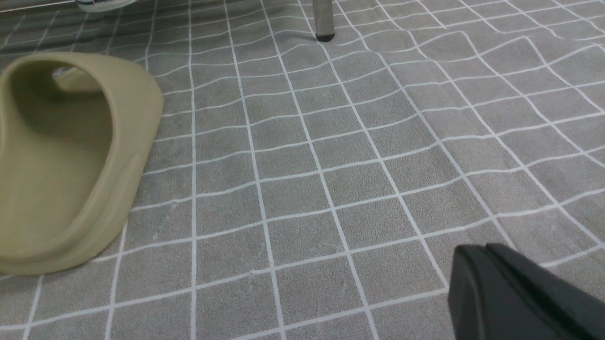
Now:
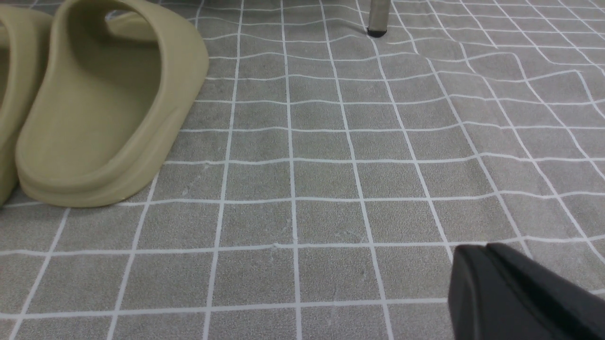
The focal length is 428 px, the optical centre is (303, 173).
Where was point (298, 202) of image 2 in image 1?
[269, 224]
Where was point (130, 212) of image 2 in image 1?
[104, 267]
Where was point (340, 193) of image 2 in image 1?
[311, 206]
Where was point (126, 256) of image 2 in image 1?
[106, 312]
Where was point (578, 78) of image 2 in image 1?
[528, 44]
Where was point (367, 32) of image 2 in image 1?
[317, 38]
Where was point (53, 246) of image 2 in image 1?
[31, 316]
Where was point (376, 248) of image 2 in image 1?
[353, 255]
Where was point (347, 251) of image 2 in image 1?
[324, 264]
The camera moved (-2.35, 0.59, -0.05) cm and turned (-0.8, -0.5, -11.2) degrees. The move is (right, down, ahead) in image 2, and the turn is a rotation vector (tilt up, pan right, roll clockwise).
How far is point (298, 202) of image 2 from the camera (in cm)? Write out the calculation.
In image 1: (269, 224)
Lens distortion: small
Corrected for the turn = (269, 224) rotated by (0.8, 0.5, 11.2) degrees = (264, 211)
Shift in x = 264 - 298 = -34 px
Pixels from centre = 264 - 303 = -39 px
Depth = (focal length * move right - pixels from centre * move ahead) / shift = (428 * (-2.35) - (-39) * (-0.05)) / (-34) = (-1005.8 - 1.95) / (-34) = -1007.75 / (-34) = 29.6 cm
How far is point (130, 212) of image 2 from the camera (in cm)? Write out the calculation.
In image 1: (104, 267)
Lens distortion: small
Corrected for the turn = (104, 267) rotated by (0.8, 0.5, 11.2) degrees = (95, 221)
Shift in x = 95 - 130 = -35 px
Pixels from centre = 95 - 303 = -208 px
Depth = (focal length * move right - pixels from centre * move ahead) / shift = (428 * (-2.35) - (-208) * (-0.05)) / (-35) = (-1005.8 - 10.4) / (-35) = -1016.2 / (-35) = 29.0 cm
